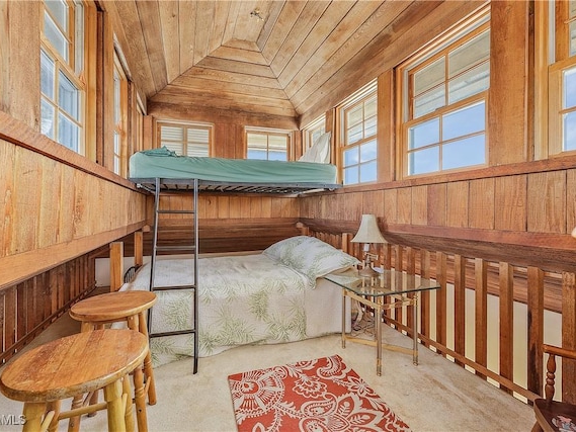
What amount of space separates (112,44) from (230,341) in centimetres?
238

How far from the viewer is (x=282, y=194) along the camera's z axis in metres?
3.97

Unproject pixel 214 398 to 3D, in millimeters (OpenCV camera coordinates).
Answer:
(-425, 1042, 1580)

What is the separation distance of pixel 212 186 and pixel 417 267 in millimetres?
2064

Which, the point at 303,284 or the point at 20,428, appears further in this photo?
the point at 303,284

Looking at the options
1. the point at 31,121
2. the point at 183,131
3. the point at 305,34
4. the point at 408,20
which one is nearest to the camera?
the point at 31,121

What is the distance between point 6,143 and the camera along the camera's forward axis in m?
0.79

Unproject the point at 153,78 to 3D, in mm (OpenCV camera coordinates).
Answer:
(-1530, -1559, 3112)

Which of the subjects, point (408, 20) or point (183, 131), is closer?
point (408, 20)

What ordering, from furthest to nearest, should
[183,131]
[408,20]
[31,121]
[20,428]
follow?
[183,131]
[408,20]
[20,428]
[31,121]

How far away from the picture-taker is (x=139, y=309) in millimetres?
1330

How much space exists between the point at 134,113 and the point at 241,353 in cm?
265

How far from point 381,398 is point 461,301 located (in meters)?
0.87

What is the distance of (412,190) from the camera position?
2.25 m

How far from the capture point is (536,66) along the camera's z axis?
5.10 ft

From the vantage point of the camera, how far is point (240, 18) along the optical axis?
2821 mm

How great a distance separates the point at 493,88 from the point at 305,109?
2.53m

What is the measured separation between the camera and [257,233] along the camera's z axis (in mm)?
3967

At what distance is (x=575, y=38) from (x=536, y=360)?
171 centimetres

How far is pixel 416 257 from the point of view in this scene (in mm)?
2340

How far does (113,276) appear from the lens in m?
1.89

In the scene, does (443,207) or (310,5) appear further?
(310,5)

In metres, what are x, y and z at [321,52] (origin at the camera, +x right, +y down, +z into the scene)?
(0.35, -1.74, 2.97)
